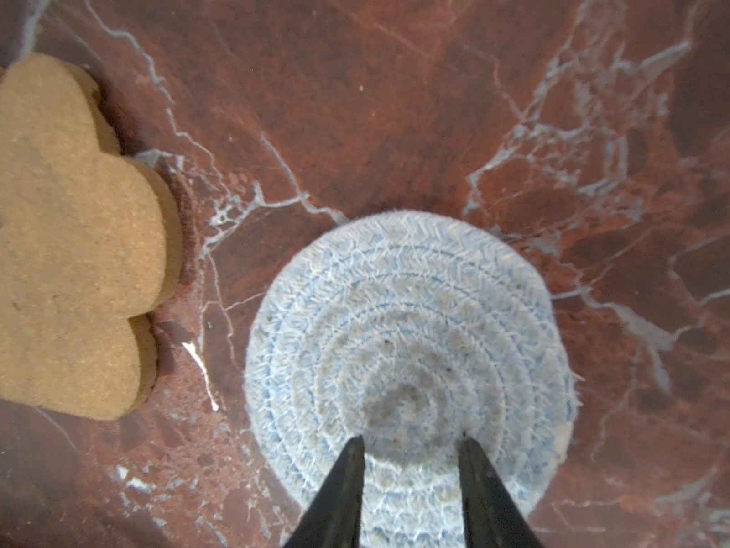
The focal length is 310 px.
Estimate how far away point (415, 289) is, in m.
0.092
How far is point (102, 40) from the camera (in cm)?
10.2
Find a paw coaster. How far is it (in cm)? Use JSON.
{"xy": [67, 238], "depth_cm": 10.9}
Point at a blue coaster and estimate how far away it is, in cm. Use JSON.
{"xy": [408, 332], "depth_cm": 9.4}
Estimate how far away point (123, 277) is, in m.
0.107
